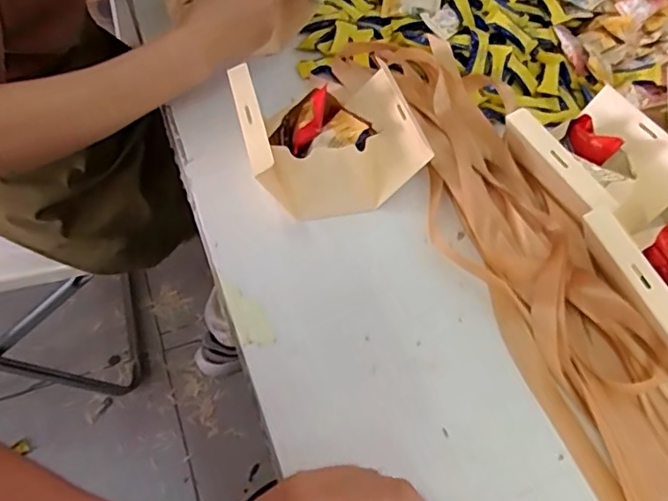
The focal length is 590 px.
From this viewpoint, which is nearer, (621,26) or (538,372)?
(538,372)

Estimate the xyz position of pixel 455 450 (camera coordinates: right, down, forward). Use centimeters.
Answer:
(8.2, 13.1, 40.8)

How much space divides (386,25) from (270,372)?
454 mm

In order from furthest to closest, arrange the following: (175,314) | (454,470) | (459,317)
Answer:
1. (175,314)
2. (459,317)
3. (454,470)

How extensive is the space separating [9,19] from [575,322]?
567mm

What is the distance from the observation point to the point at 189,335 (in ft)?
4.01

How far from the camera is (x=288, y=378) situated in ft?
1.38

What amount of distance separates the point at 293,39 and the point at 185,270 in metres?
0.75

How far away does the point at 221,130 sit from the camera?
0.53 meters

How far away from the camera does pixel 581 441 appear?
16.57 inches

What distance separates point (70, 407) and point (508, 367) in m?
0.89

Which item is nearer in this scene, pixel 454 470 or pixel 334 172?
pixel 454 470

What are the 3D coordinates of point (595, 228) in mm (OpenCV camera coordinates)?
(204, -19, 456)

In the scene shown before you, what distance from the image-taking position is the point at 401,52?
57.9 centimetres

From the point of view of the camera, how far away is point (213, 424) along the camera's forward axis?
112.0 cm

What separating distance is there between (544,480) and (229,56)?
0.43 meters

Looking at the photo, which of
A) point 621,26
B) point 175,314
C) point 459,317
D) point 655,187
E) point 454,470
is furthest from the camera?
point 175,314

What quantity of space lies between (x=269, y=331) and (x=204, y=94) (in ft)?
0.81

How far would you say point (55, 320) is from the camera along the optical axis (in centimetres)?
115.9

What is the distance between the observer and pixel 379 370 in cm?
43.6

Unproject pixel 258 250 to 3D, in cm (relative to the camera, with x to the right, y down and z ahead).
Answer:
(-6.1, -0.2, 47.9)

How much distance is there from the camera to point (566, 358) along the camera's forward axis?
44.1 cm

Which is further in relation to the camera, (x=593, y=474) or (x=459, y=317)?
(x=459, y=317)
